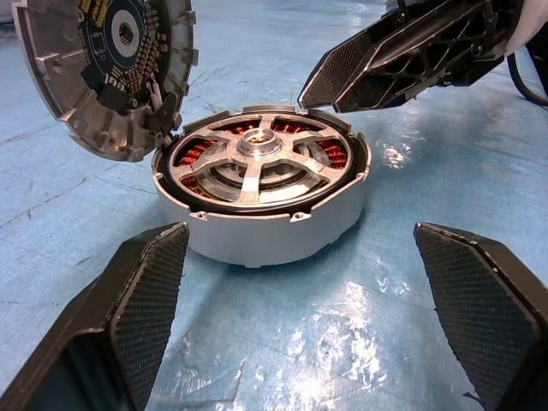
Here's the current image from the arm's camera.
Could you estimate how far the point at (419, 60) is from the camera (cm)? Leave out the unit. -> 13.7
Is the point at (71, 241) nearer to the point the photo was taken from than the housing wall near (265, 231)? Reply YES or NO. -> NO
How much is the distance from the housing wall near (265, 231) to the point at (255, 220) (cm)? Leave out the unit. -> 0.6
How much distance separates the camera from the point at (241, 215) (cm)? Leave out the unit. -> 12.1
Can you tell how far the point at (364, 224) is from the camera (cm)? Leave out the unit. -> 15.9
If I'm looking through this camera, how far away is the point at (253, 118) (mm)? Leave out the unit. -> 178
